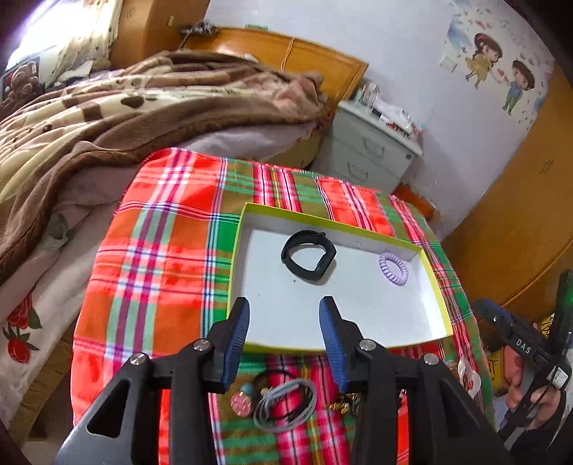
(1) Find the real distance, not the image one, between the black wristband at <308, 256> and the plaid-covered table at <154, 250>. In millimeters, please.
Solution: 170 mm.
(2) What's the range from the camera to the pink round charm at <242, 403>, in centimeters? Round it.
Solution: 13 cm.
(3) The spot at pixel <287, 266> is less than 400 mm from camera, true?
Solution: Yes.
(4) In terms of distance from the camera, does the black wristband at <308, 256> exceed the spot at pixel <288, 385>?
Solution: Yes.
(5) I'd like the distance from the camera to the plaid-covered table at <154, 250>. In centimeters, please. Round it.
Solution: 19 cm.
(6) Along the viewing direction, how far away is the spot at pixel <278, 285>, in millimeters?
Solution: 218 mm.
